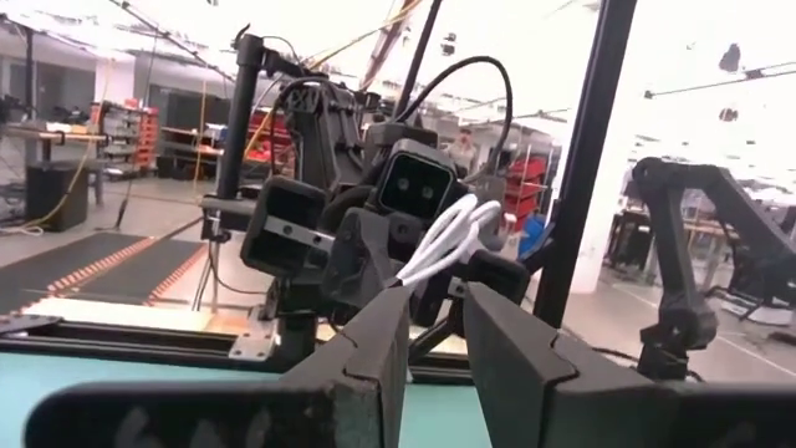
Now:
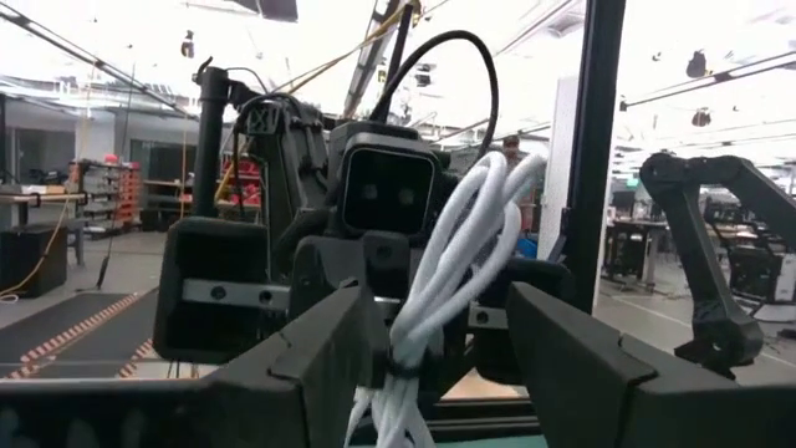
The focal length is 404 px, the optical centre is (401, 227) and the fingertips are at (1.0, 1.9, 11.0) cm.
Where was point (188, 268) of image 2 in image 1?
[271, 209]
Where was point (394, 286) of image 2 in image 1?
[404, 254]
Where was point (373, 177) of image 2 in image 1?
[407, 174]
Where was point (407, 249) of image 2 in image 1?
[419, 230]
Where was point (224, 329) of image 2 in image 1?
[286, 254]
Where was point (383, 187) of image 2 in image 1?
[413, 182]
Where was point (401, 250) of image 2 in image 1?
[414, 230]
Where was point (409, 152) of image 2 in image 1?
[436, 163]
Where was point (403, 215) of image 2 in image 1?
[423, 205]
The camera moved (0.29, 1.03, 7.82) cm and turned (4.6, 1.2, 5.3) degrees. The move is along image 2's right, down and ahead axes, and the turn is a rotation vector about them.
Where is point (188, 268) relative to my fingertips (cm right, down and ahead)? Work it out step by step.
In image 1: (271, 209)
Lens distortion: small
Corrected for the turn = (271, 209) rotated by (-4.6, -1.2, -5.3) degrees = (262, 254)
Parallax in x = 262 - 188 = 74 px
Pixels from centre = 262 - 401 = -139 px
Depth = (focal length * move right - pixels from centre * move ahead) / parallax = (404 * 0.29 - (-139) * 7.82) / 74 = (117.16 - (-1086.98)) / 74 = 1204.14 / 74 = 16.3 cm
Right of the camera = (x - centre x) * depth / focal length = (188 - 401) * 16.3 / 404 = -8.6 cm
Down from the camera = (y - centre y) * depth / focal length = (268 - 227) * 16.3 / 404 = 1.7 cm
From the fingertips = (right, down, depth) - fingertips = (-8.6, 1.7, 16.3) - (1.0, 1.9, 11.0) = (-9.6, -0.2, 5.3) cm
Between the fingers? no
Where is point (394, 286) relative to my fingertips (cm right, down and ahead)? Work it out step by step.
In image 1: (404, 254)
Lens distortion: small
Corrected for the turn = (404, 254) rotated by (-4.6, -1.2, -5.3) degrees = (400, 287)
Parallax in x = 400 - 394 = 6 px, too small to triangulate
Depth: about 18.6 cm
Right of the camera = (x - centre x) * depth / focal length = (394 - 401) * 18.6 / 404 = -0.3 cm
Down from the camera = (y - centre y) * depth / focal length = (286 - 227) * 18.6 / 404 = 2.7 cm
From the fingertips = (right, down, depth) - fingertips = (-0.3, 2.7, 18.6) - (1.0, 1.9, 11.0) = (-1.3, 0.8, 7.6) cm
Between the fingers? no
